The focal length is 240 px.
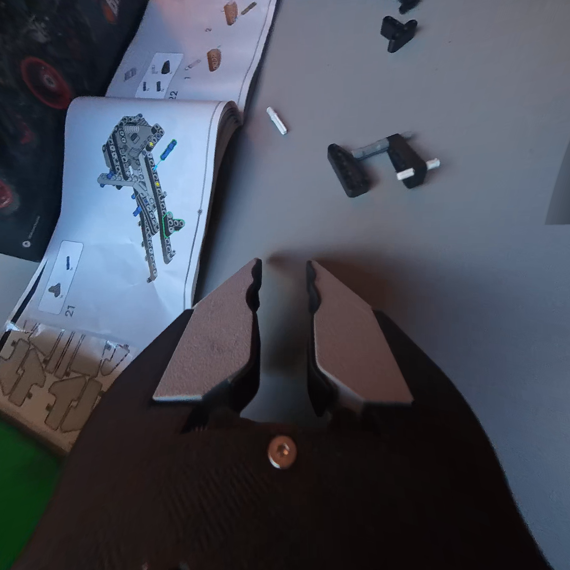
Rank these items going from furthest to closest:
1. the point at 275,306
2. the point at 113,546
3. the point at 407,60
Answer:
the point at 407,60, the point at 275,306, the point at 113,546

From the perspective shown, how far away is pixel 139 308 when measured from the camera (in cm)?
16.1

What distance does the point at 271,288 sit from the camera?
0.156 m

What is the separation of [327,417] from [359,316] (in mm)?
78

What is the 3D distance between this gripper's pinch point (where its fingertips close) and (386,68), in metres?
0.167

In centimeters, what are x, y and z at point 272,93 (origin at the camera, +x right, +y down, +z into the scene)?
(-0.9, -15.0, 18.7)

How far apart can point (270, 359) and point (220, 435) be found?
95 mm

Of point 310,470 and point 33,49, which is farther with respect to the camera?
point 33,49

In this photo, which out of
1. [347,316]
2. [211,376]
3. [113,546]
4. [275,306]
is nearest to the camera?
[113,546]

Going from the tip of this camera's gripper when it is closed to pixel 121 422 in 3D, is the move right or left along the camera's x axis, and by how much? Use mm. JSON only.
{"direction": "left", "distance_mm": 40}

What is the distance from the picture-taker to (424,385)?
0.067 m

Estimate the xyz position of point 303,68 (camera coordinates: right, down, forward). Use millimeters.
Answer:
(15, -171, 189)

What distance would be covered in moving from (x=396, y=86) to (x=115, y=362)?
0.275m

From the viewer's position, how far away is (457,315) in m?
0.137

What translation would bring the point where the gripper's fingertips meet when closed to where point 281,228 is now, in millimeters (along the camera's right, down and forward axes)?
(-2, -24, 11)

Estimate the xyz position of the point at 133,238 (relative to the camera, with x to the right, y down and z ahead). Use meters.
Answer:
(-0.106, -0.033, 0.168)

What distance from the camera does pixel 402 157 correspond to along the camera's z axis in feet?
0.485

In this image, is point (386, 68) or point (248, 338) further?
point (386, 68)

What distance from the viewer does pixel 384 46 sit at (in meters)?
0.182

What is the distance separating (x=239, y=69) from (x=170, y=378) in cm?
23.4

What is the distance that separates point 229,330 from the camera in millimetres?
84

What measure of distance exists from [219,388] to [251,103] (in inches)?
8.32

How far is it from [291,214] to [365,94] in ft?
0.352

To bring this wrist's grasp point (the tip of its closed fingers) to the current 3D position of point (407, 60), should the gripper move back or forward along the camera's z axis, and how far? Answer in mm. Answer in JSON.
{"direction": "forward", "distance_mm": 25}

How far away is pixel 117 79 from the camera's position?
20.6cm

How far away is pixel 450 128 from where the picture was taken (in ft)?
0.530

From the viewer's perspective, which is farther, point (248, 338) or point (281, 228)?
point (281, 228)
